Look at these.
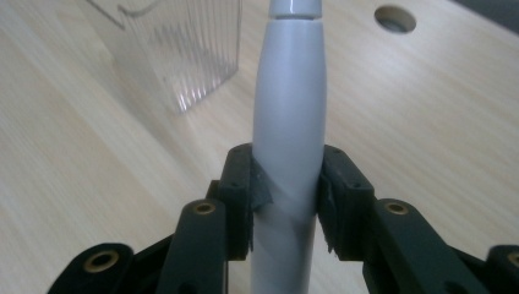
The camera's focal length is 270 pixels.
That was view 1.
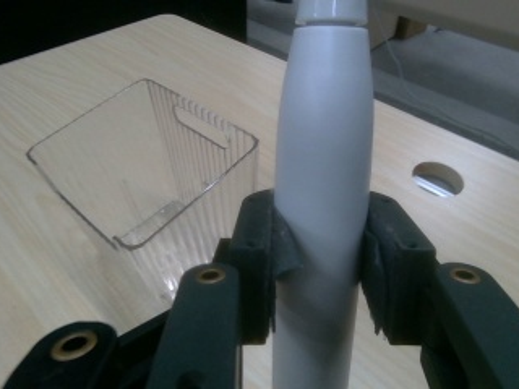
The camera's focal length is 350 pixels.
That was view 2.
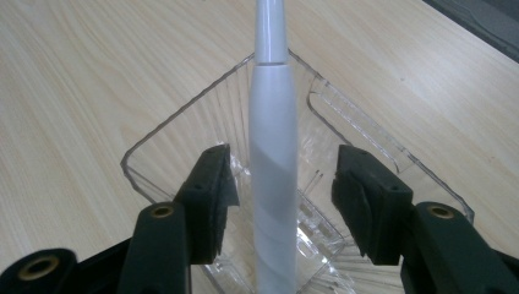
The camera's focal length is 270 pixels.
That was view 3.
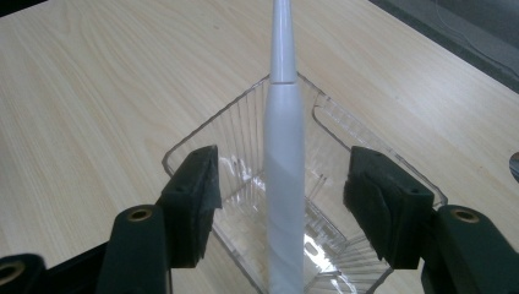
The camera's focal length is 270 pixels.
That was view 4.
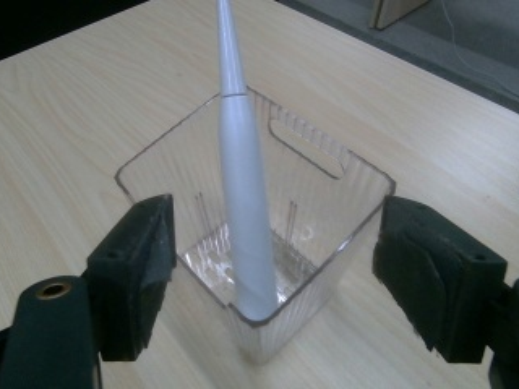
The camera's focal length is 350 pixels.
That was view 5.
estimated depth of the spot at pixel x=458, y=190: 303 millimetres.
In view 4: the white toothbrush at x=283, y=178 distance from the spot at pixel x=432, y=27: 1567 millimetres.
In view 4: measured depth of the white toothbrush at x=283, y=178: 150 millimetres.
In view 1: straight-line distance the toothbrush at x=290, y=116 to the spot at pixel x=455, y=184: 216 millimetres.
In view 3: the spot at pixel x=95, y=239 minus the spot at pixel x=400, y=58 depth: -79 millimetres.
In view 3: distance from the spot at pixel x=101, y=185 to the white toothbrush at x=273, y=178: 164 millimetres.
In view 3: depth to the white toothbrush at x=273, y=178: 120 millimetres.
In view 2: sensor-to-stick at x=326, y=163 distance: 80 millimetres.
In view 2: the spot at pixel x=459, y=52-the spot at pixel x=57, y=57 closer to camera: The spot at pixel x=57, y=57.
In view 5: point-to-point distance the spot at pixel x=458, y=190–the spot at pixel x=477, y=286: 267 millimetres.
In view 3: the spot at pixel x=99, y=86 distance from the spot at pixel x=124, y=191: 110 millimetres.
